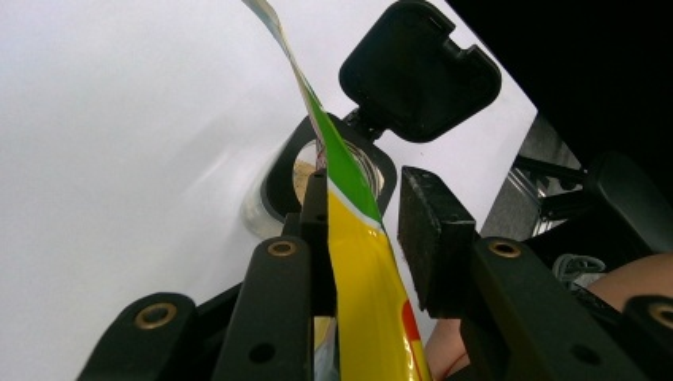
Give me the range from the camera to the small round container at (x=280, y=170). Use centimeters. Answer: About 19.5 centimeters
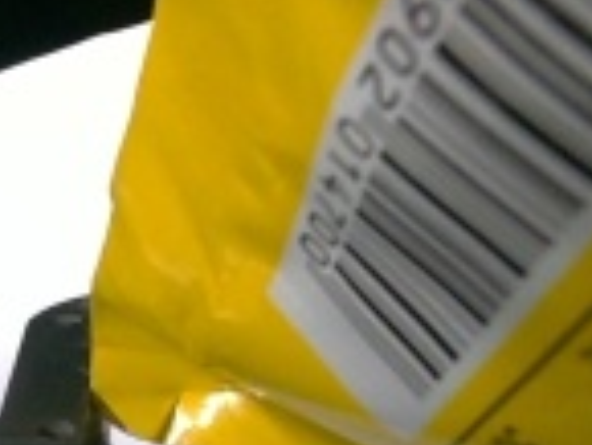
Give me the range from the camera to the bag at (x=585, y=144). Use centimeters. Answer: About 4.9 centimeters
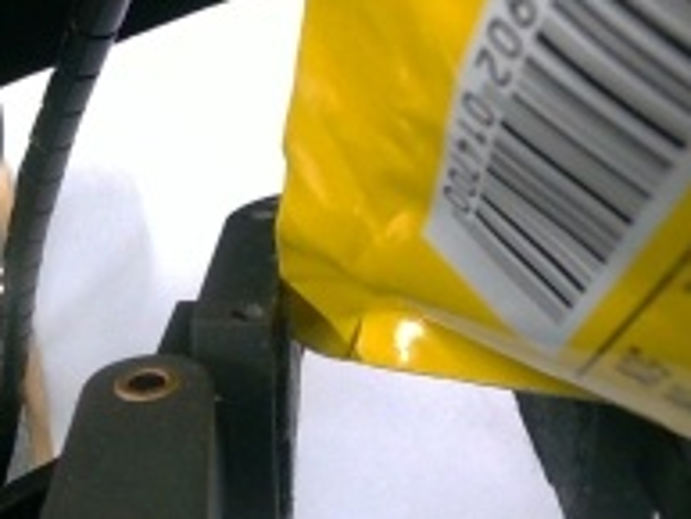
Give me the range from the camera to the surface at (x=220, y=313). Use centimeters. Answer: About 8.3 centimeters
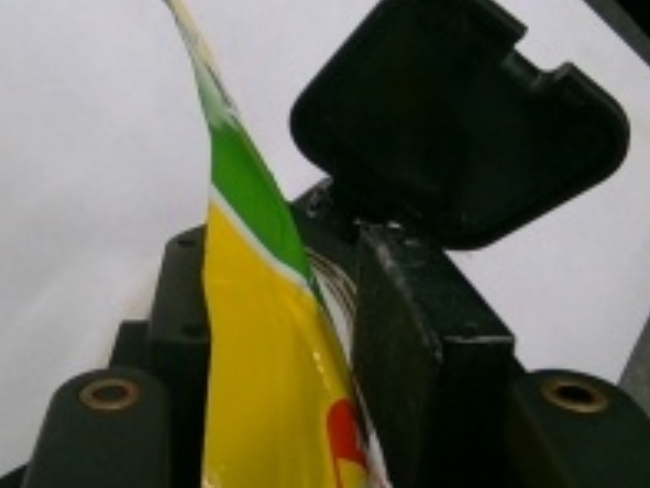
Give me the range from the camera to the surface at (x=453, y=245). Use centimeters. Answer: About 23.0 centimeters
